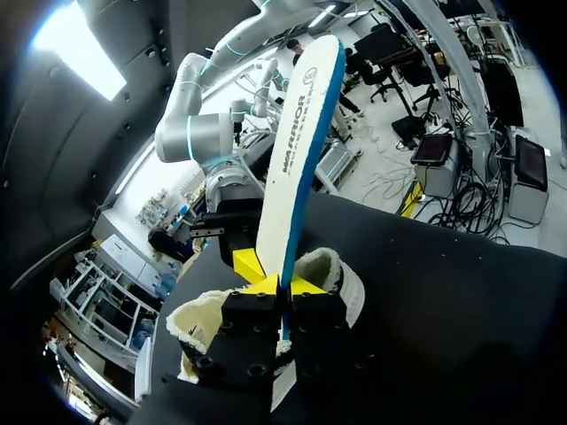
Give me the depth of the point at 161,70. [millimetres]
2475 millimetres
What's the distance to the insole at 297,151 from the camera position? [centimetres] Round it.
10 centimetres
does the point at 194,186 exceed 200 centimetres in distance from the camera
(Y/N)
Y
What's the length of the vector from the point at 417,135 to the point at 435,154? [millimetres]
989 millimetres
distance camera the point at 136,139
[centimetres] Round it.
329 centimetres
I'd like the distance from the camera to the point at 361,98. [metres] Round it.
3.26 metres
